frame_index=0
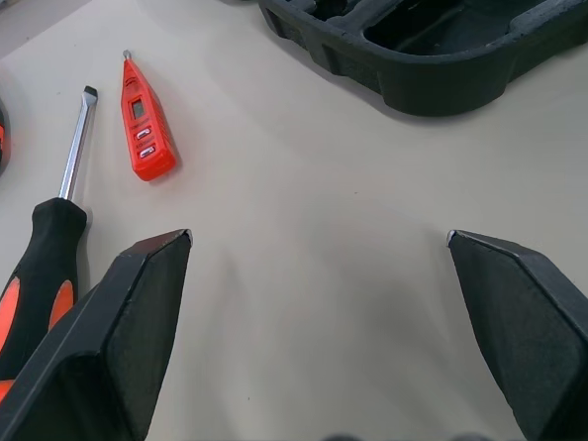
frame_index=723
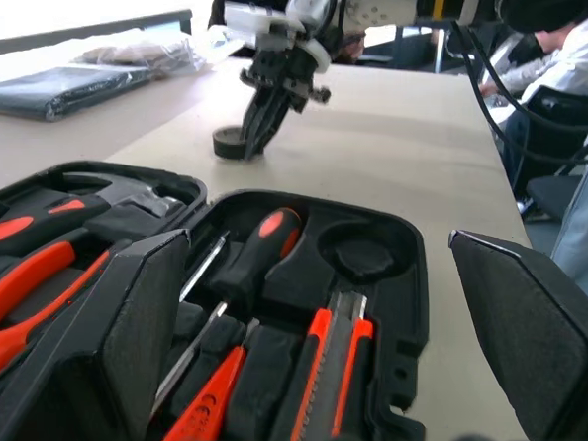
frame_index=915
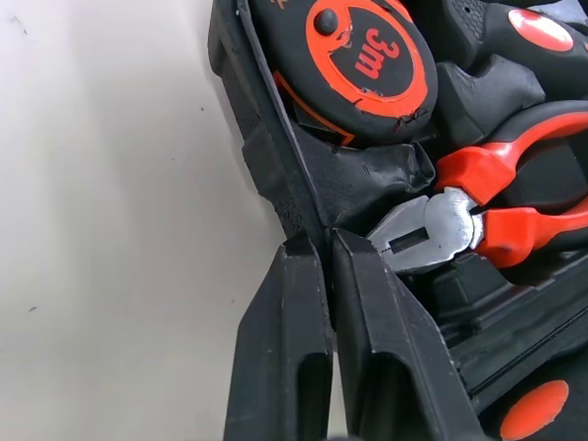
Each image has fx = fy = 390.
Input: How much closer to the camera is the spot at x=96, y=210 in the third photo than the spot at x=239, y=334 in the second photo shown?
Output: 2.6 inches
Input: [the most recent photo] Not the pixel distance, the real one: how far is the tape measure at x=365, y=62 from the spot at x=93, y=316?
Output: approximately 4.0 inches
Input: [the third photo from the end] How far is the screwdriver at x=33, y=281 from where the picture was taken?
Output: approximately 5.2 inches
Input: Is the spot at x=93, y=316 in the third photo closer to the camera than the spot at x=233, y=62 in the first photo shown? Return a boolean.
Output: true
